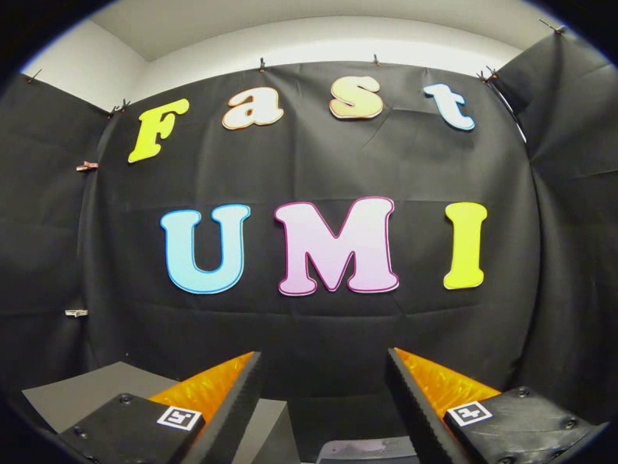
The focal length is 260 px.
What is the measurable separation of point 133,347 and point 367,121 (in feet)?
4.188

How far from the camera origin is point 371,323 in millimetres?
694

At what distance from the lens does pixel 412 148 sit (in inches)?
29.82

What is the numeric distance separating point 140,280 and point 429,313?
975 millimetres

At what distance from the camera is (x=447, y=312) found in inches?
26.78

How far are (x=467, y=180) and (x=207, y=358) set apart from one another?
1.114 metres

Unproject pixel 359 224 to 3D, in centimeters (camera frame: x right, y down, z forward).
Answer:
(14.6, -2.6, 73.4)

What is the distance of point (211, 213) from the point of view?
2.517ft

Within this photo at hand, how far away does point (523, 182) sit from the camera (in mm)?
722

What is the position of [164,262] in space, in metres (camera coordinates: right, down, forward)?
(-0.486, 0.104, 0.754)

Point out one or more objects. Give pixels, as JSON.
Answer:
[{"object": "grey flat-topped box", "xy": [76, 397]}, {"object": "small square marker", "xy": [179, 419]}]

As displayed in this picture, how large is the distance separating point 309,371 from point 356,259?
430 millimetres

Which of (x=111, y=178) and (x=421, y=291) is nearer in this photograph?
(x=421, y=291)

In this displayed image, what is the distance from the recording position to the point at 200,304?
28.80 inches

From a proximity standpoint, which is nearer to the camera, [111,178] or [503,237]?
[503,237]

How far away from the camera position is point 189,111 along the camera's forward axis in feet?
2.735

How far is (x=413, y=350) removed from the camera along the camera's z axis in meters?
0.672
